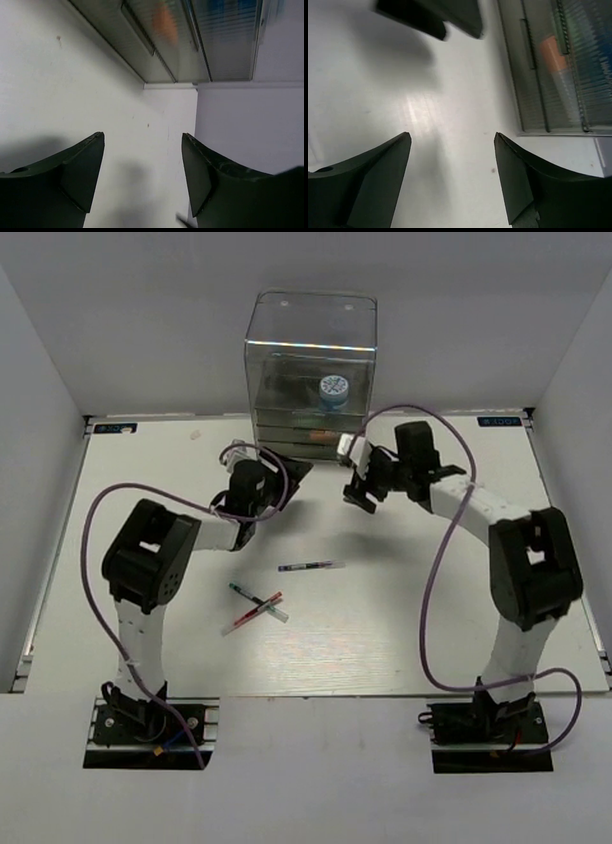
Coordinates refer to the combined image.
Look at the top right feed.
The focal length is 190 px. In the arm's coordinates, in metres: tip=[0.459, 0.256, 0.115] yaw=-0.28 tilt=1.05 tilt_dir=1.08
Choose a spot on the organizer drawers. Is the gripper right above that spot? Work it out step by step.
Organizer drawers: at (545, 76)
Where the gripper would land: (428, 138)
Gap right in the image ≈ 0.130 m
Gap up in the image ≈ 0.078 m
Image right, in the arm's axes = (cos(yaw), sin(yaw)) = (cos(-0.28), sin(-0.28)) = (0.961, -0.276)
Image up, in the arm's axes = (-sin(yaw), cos(yaw)) = (0.276, 0.961)
Move = gap right * image right + gap up * image up = 0.130 * (0.961, -0.276) + 0.078 * (0.276, 0.961) = (0.146, 0.039) m
New position = tip + move = (0.459, 0.256) + (0.146, 0.039) = (0.605, 0.295) m
Length of the move = sqrt(0.146^2 + 0.039^2) = 0.151 m
Lined up (within 0.02 m)? 0.151 >= 0.02, so no
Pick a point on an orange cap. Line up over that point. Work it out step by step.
Orange cap: at (552, 49)
Where the gripper would land: (428, 138)
Gap right in the image ≈ 0.123 m
Gap up in the image ≈ 0.104 m
Image right, in the arm's axes = (cos(yaw), sin(yaw)) = (cos(-0.28), sin(-0.28)) = (0.961, -0.276)
Image up, in the arm's axes = (-sin(yaw), cos(yaw)) = (0.276, 0.961)
Move = gap right * image right + gap up * image up = 0.123 * (0.961, -0.276) + 0.104 * (0.276, 0.961) = (0.147, 0.066) m
New position = tip + move = (0.459, 0.256) + (0.147, 0.066) = (0.606, 0.322) m
Length of the move = sqrt(0.147^2 + 0.066^2) = 0.161 m
Lined up before moving (within 0.02 m)? 0.161 >= 0.02, so no
